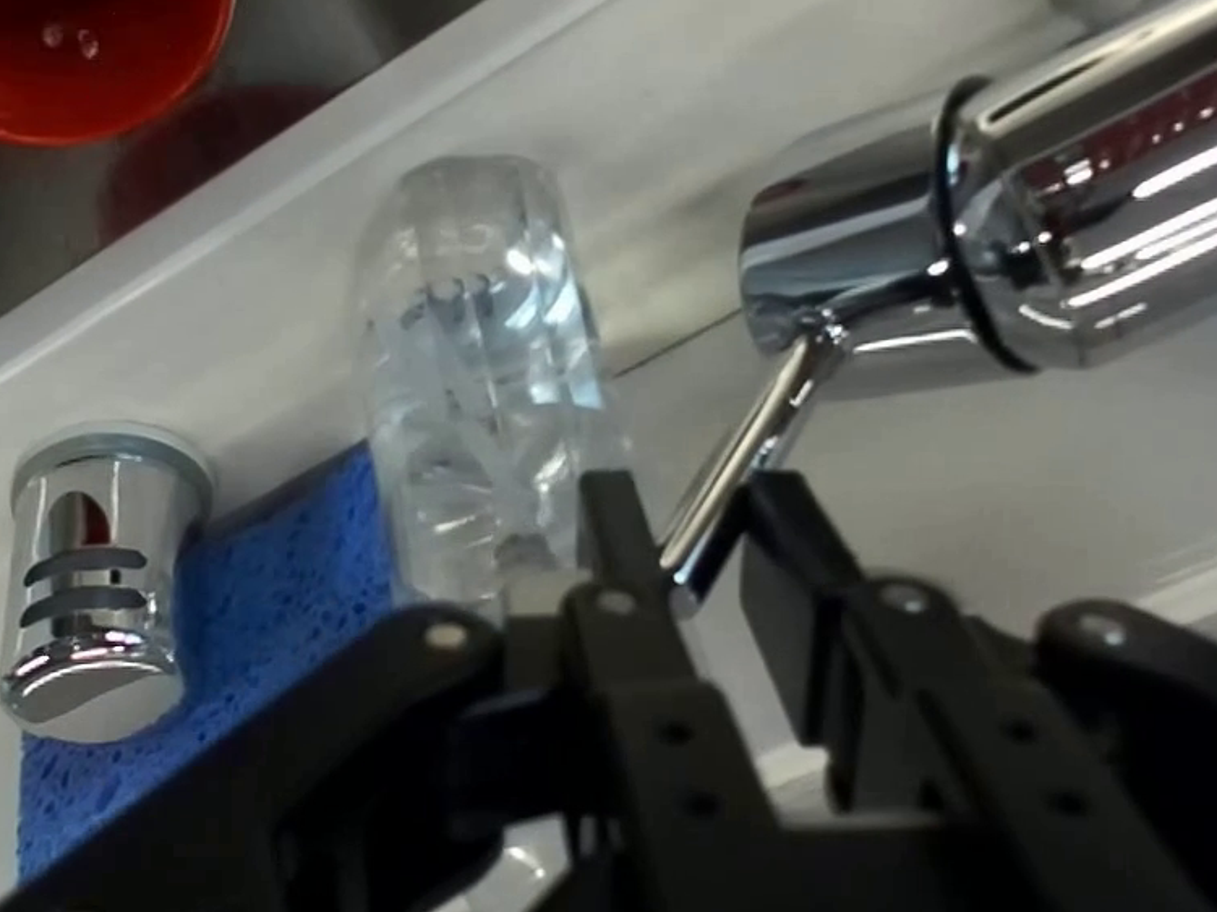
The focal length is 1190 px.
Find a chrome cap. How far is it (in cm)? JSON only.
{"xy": [98, 569], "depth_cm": 24.5}
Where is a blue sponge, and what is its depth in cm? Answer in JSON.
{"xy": [266, 603], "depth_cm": 26.4}
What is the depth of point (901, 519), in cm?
22.8
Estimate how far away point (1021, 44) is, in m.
0.230
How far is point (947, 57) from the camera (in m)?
0.230
